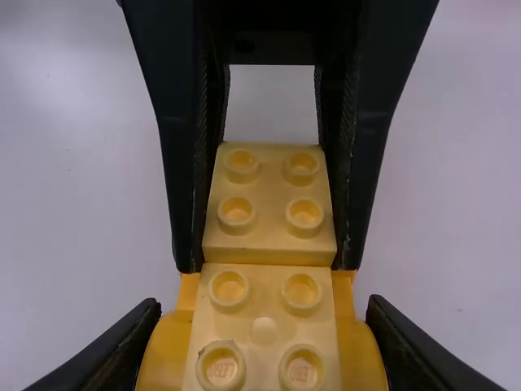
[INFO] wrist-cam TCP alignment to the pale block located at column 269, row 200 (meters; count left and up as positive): (-0.001, 0.037)
